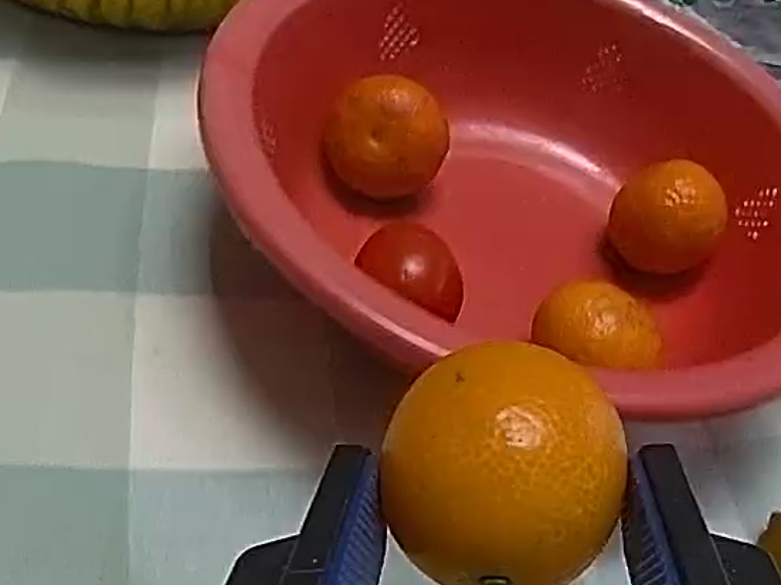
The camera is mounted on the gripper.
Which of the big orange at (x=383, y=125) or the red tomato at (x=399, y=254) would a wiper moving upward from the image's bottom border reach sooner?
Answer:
the red tomato
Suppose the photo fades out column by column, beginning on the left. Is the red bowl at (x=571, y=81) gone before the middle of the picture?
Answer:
no
